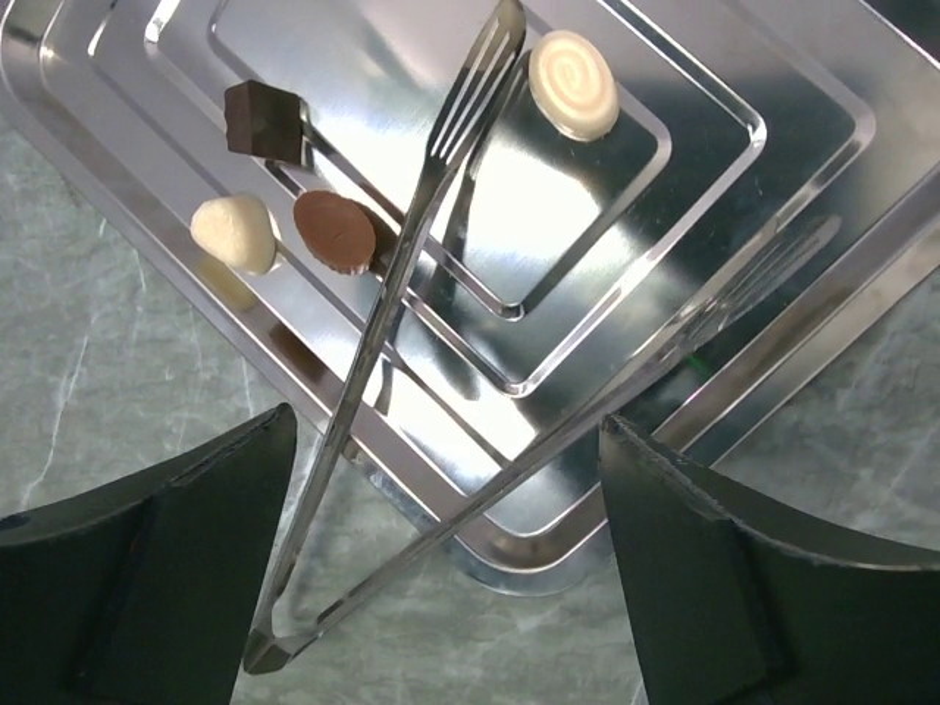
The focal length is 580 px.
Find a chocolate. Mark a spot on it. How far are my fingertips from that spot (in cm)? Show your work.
Where the fingertips would meet: pixel (445, 424), depth: about 14.9 cm
Chocolate: pixel (334, 226), depth: about 21.5 cm
Forward = object depth - fingertip depth = 21.5 - 14.9 = 6.6 cm
Right of the fingertips: about -4.4 cm
Down from the fingertips: about -6.6 cm
Distance = sqrt(forward^2 + right^2 + down^2) = sqrt(6.6^2 + (-4.4)^2 + (-6.6)^2) = 10.3 cm
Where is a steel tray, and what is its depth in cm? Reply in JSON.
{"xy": [782, 116], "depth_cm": 19.2}
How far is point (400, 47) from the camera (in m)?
0.219
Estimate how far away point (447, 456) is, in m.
0.238
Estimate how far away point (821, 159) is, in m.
0.191
